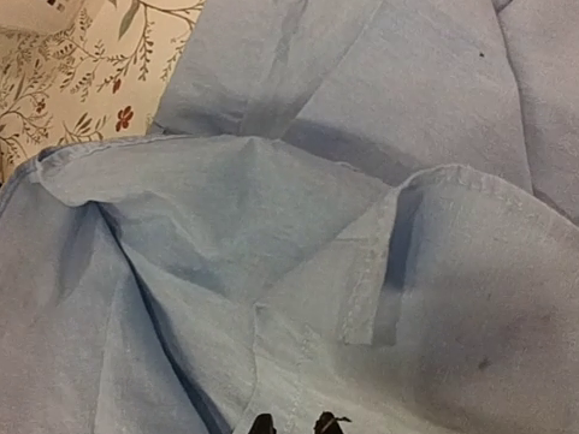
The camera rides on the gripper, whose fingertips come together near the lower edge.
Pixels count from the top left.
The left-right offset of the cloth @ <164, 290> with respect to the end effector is 5.4 centimetres left.
